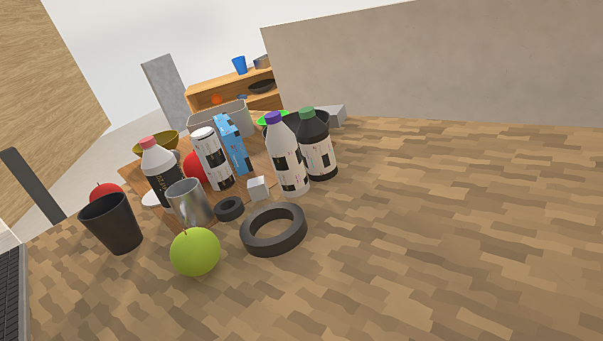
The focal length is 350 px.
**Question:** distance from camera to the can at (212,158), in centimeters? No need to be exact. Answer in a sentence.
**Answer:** As far as I can tell, the can at (212,158) is 71 cm from the camera.

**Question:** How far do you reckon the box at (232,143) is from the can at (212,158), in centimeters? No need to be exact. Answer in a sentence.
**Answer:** The direct distance between the box at (232,143) and the can at (212,158) works out to 6 cm.

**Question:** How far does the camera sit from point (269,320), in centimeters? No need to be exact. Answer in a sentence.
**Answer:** The z-distance from the camera to point (269,320) is 44 cm.

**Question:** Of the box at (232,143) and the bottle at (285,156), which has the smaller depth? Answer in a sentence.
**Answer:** Weighing the box at (232,143) against the bottle at (285,156) for camera distance, the nearer is the bottle.

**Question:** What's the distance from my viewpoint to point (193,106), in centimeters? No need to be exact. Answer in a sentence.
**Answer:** The camera's distance to point (193,106) comes out to 224 cm.

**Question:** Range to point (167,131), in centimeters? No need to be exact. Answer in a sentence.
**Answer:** From where the picture was taken, point (167,131) is about 107 cm away.

